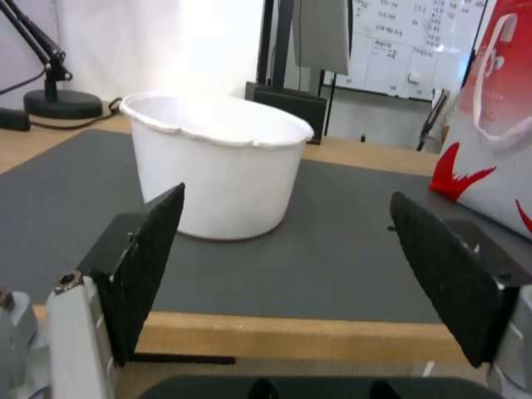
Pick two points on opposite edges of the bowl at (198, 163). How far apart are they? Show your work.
Real span ≈ 18.3 cm
Edges: (134, 150), (294, 184)
Apparent span = sqrt((294 - 134)^2 + (184 - 150)^2) = 164 px
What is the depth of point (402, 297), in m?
0.277
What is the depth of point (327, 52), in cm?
179.1
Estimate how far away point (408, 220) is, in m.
0.109
